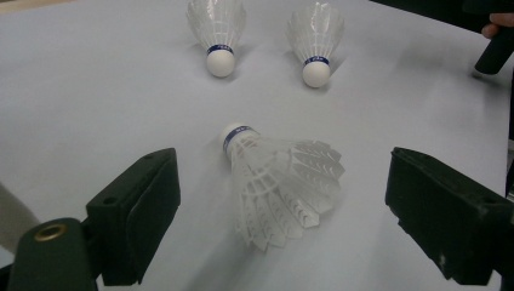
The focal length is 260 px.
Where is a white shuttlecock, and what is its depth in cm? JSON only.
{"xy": [287, 172], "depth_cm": 16.3}
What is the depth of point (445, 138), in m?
0.23
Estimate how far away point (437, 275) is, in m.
0.14
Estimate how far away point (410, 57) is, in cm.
33.4
